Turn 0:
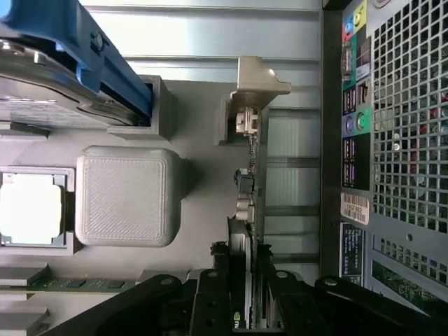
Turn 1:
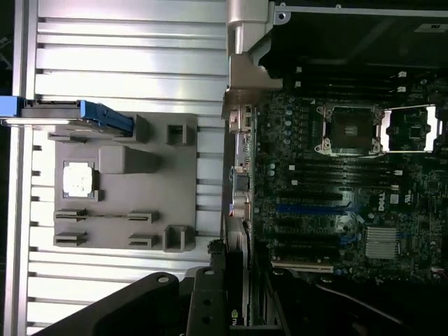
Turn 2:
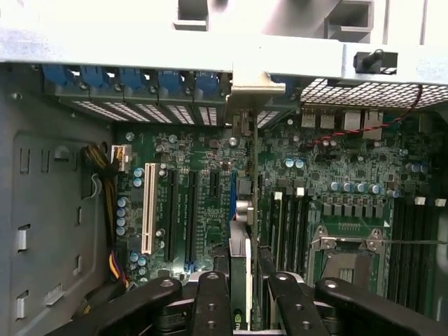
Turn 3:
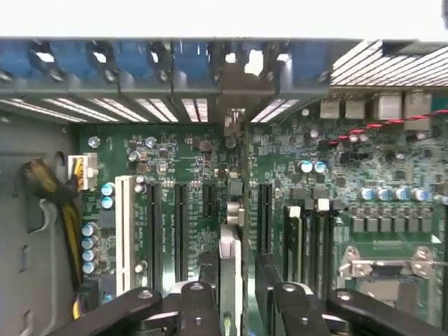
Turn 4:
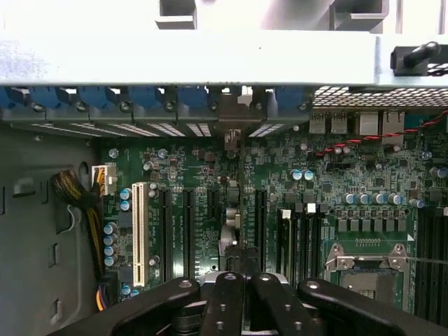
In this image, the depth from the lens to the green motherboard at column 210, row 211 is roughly 234 mm.
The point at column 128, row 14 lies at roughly 247 mm from the camera.
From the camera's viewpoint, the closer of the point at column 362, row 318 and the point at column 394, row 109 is the point at column 362, row 318.
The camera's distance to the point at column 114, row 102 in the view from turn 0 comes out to 127 mm.
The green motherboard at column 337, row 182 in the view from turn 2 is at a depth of 273 mm.
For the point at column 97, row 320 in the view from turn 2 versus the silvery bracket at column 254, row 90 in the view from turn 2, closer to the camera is the point at column 97, row 320 in the view from turn 2.
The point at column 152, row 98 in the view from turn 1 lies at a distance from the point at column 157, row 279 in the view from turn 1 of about 367 mm.
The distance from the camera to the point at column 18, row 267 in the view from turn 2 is 150 mm.
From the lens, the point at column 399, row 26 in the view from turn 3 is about 79 mm away.
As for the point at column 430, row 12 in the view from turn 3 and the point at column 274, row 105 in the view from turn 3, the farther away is the point at column 274, row 105 in the view from turn 3.
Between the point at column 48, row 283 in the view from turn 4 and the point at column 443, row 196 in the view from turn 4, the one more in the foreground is the point at column 48, row 283 in the view from turn 4.
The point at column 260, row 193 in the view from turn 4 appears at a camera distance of 234 mm.
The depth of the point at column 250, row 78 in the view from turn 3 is 119 mm.
